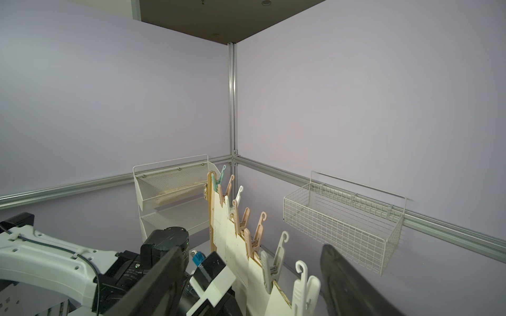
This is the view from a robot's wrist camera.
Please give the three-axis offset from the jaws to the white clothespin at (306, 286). 58 mm to the right, 109 mm down, 45 mm forward
